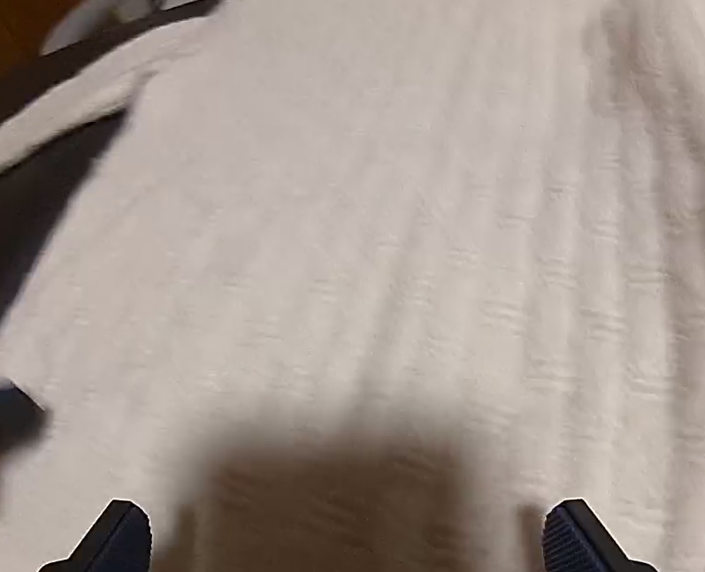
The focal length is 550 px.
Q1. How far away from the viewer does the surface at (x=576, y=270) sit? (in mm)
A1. 167 millimetres or so.

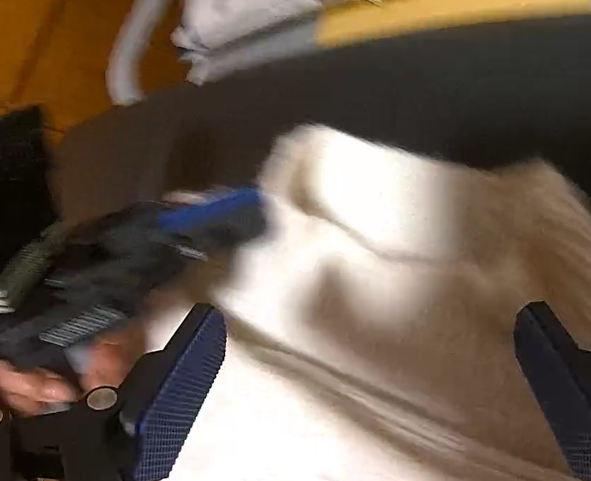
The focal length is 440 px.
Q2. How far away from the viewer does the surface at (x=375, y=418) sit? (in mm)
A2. 139 millimetres or so.

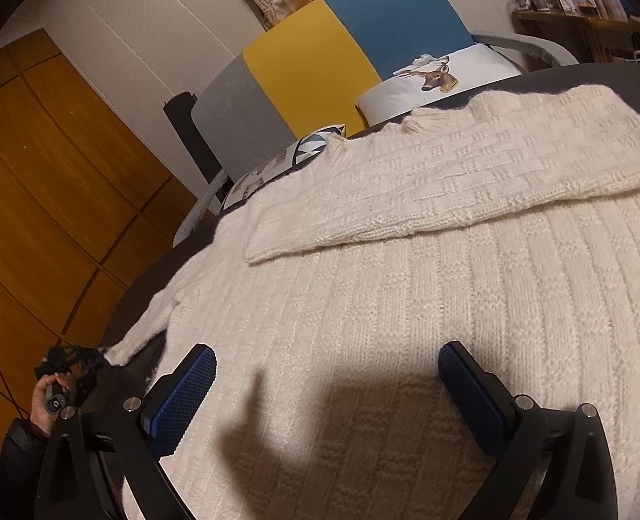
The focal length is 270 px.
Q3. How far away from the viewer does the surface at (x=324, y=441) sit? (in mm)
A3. 105 millimetres or so.

